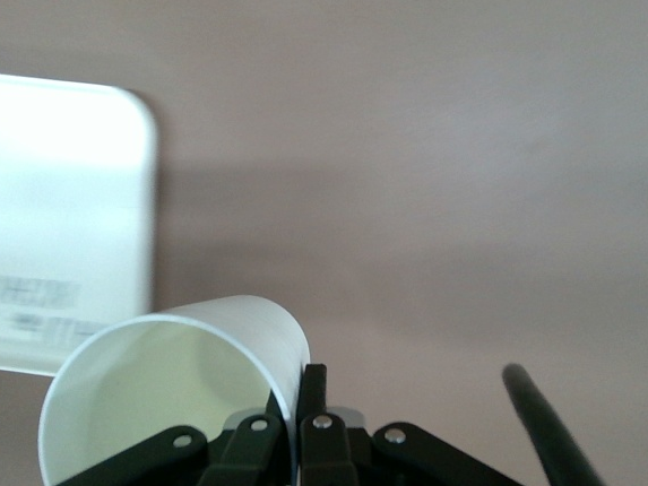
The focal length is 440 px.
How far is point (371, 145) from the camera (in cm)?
30.7
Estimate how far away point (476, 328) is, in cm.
32.4
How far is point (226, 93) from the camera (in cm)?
30.6
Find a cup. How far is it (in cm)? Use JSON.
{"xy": [197, 364], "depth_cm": 20.1}
